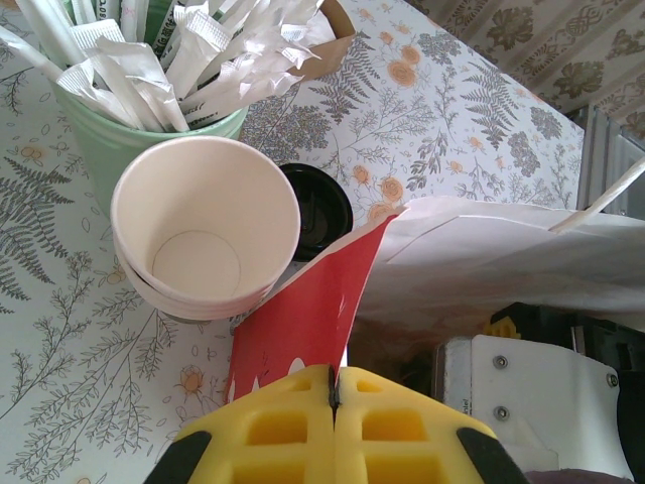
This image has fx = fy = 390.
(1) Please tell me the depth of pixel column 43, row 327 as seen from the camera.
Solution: 0.281 meters
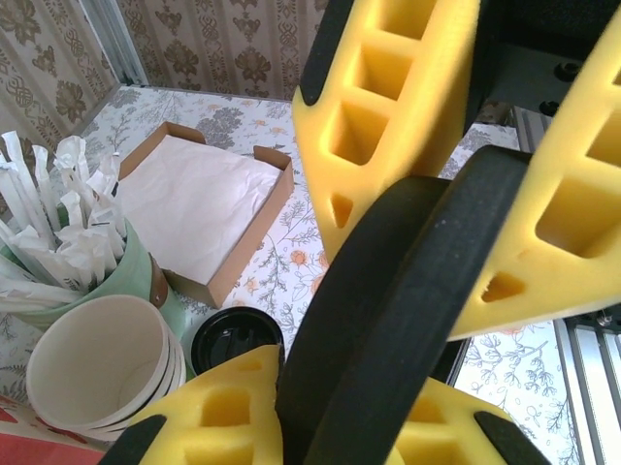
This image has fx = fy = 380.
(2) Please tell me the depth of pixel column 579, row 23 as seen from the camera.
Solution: 0.087 meters
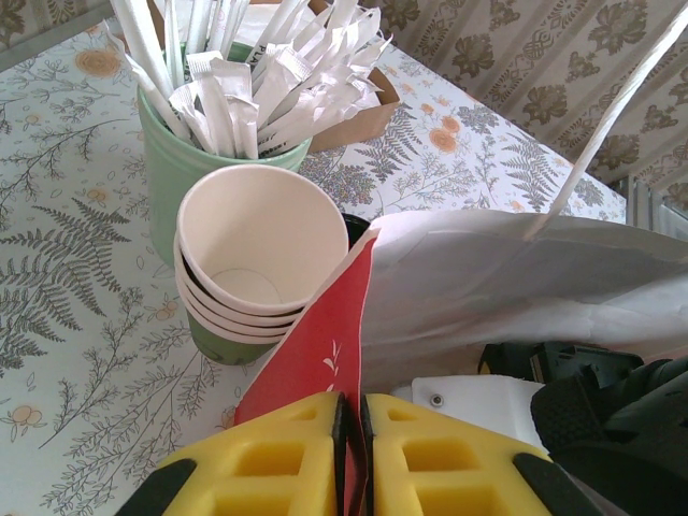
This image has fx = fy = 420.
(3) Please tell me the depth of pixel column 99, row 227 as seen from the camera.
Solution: 0.347 meters
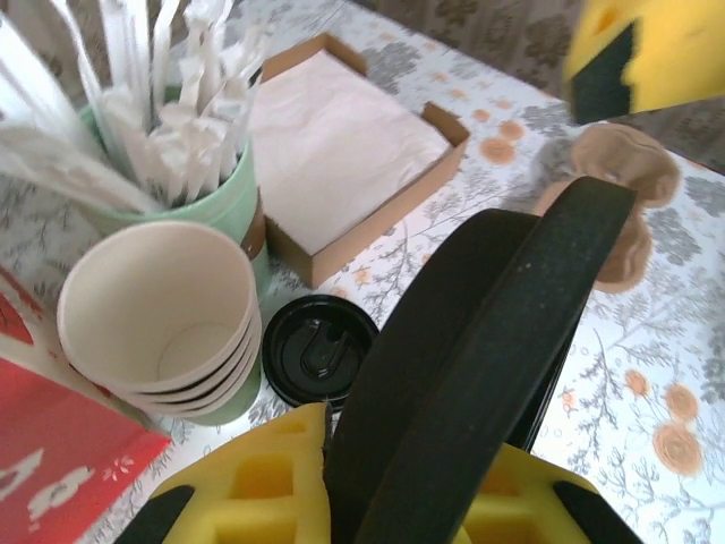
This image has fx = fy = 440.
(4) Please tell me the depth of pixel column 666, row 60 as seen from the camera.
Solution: 0.095 meters
